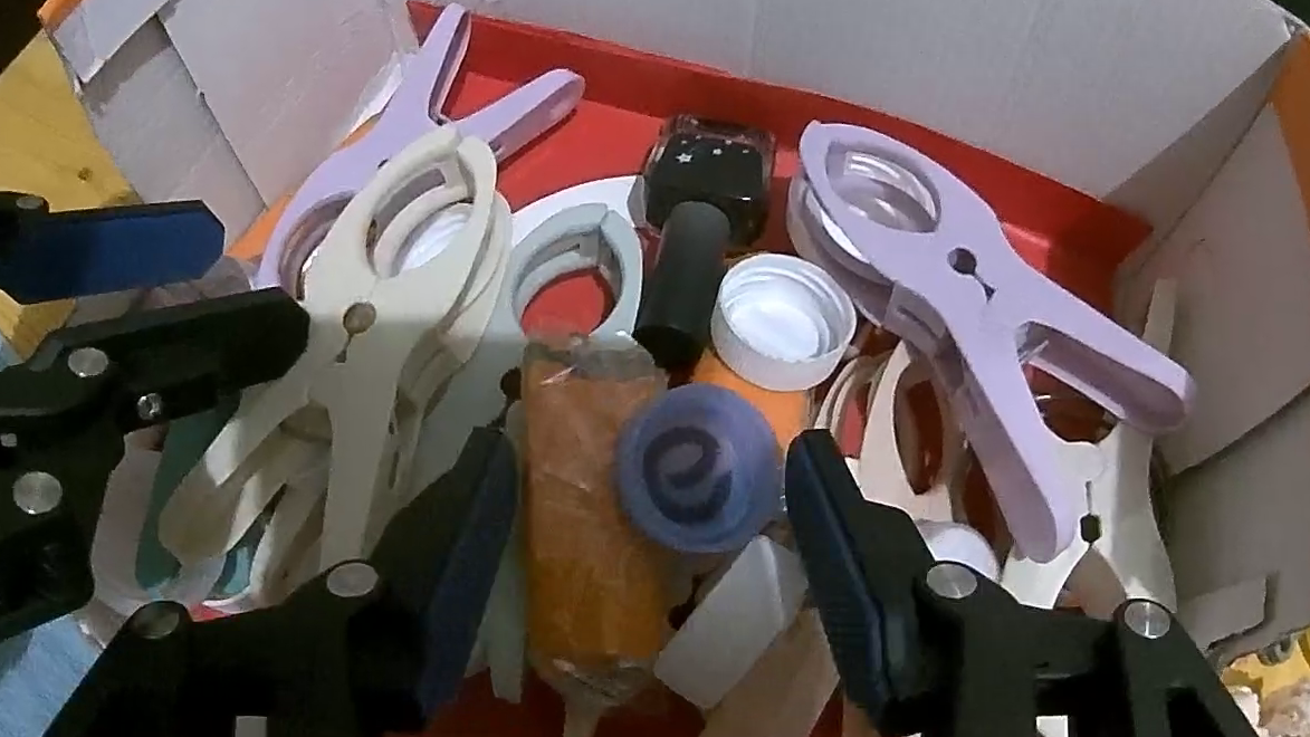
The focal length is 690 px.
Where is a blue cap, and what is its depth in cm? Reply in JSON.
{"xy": [697, 463], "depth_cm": 12.0}
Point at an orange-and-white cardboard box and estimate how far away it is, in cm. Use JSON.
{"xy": [238, 30], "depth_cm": 16.2}
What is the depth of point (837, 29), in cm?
17.1
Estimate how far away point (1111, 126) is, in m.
0.152
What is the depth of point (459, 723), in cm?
12.2
